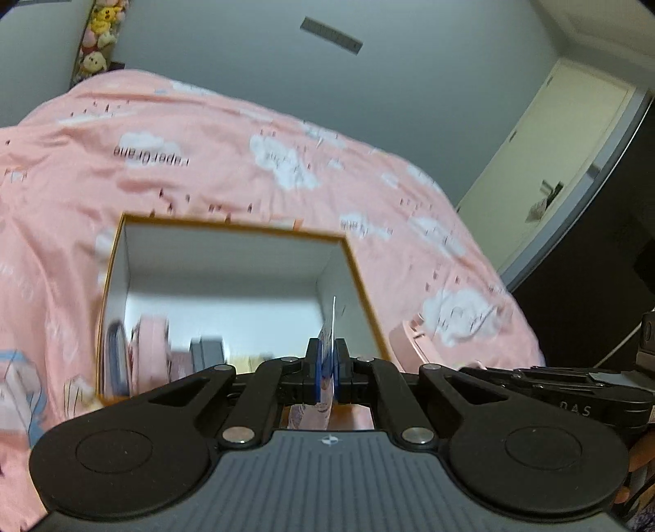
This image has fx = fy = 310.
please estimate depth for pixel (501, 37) around 60.2 inches
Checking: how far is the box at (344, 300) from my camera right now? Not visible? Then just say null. around 16.5 inches
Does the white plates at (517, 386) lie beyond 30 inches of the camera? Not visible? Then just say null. null
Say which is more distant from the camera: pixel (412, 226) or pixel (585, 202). pixel (585, 202)
